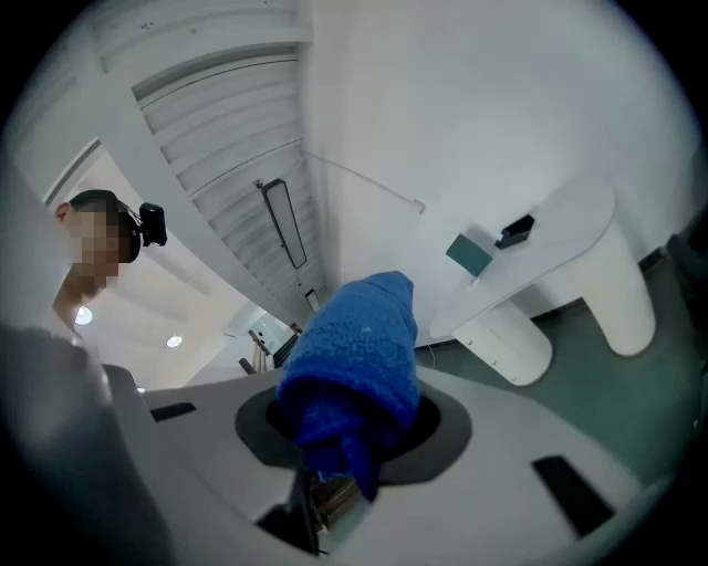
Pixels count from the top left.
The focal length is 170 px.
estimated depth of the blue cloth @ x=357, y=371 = 0.06 m
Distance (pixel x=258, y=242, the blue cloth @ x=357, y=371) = 2.08 m
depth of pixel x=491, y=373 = 1.13 m
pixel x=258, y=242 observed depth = 1.74 m
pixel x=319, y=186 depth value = 1.63 m
